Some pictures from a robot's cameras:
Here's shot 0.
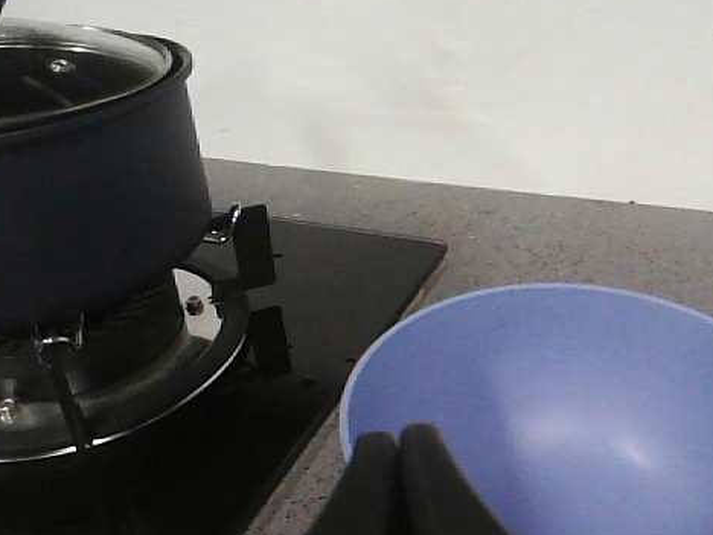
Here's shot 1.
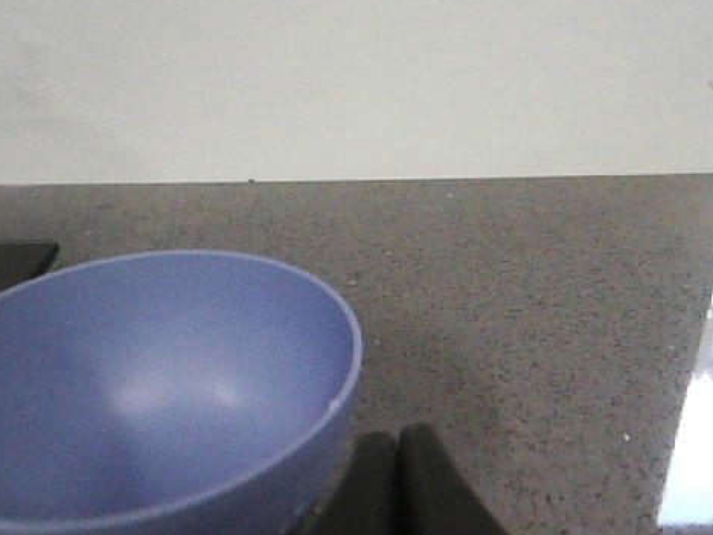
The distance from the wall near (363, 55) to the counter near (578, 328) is 248 millimeters.
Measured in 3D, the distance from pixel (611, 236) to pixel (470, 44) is 164 millimeters.
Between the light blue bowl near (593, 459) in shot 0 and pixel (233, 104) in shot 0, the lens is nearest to the light blue bowl near (593, 459) in shot 0.
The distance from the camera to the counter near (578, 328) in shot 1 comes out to 385 millimeters.
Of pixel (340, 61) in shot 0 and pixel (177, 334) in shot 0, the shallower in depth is pixel (177, 334) in shot 0.
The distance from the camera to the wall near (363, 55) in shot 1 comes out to 518 millimeters.
